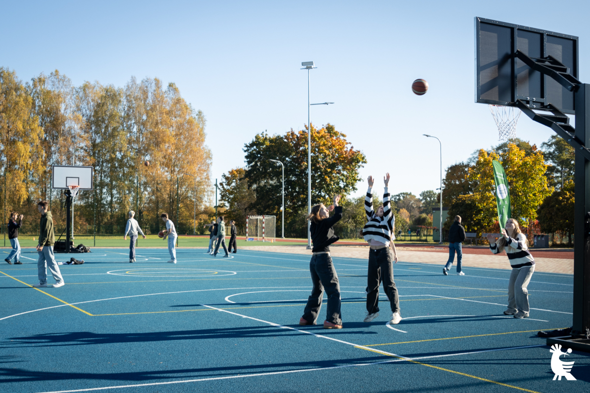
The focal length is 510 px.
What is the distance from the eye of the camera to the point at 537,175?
1672 inches

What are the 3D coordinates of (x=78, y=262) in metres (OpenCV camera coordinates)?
(-8.68, 2.66, 20.42)

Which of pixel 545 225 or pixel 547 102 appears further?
pixel 545 225

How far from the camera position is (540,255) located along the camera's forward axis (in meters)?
30.8

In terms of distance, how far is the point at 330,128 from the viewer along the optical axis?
186 feet

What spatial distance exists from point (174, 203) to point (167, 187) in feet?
9.66

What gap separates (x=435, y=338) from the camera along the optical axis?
24.8 feet

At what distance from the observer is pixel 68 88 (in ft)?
183

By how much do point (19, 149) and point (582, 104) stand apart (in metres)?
53.9

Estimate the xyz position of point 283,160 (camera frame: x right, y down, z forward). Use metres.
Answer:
(-1.27, -4.15, 58.47)

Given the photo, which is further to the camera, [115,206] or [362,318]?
[115,206]

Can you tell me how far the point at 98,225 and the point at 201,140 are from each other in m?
23.7

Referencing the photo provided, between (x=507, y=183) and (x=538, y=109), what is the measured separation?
441 centimetres

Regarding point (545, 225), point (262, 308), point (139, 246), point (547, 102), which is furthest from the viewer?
point (545, 225)

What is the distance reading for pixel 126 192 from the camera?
172 feet

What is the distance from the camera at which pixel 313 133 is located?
180 ft

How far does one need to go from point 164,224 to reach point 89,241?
8.08m

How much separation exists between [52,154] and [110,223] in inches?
635

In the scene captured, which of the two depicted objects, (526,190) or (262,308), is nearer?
(262,308)

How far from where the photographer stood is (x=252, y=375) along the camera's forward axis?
5656 millimetres

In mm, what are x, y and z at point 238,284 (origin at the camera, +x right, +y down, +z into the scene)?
(-1580, 2441, 14148)

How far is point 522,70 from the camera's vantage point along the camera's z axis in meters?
8.12

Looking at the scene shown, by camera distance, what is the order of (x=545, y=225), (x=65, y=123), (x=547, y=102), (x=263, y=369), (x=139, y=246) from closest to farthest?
(x=263, y=369)
(x=547, y=102)
(x=139, y=246)
(x=545, y=225)
(x=65, y=123)
